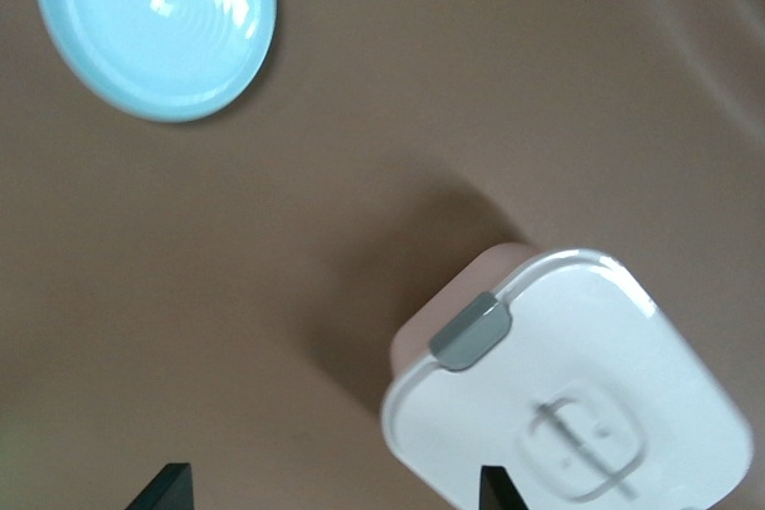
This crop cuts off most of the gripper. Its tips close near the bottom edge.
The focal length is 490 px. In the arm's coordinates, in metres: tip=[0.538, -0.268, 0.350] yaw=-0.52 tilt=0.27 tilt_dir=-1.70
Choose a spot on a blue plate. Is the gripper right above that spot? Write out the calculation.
Blue plate: at (161, 51)
Where the gripper would land: (318, 254)
Gap right in the picture ≈ -0.125 m
Gap up in the picture ≈ 0.186 m
Picture right, in the arm's axes = (cos(yaw), sin(yaw)) = (cos(-0.52), sin(-0.52)) = (0.868, -0.497)
Picture up, in the arm's axes = (-sin(yaw), cos(yaw)) = (0.497, 0.868)
Move = gap right × picture right + gap up × picture up = -0.125 × (0.868, -0.497) + 0.186 × (0.497, 0.868) = (-0.016, 0.224) m
Target = tip + move = (0.538, -0.268) + (-0.016, 0.224) = (0.522, -0.044) m
Length of the move = √((-0.016)² + 0.224²) = 0.225 m
Lined up (within 0.02 m)? 0.225 ≥ 0.02, so no
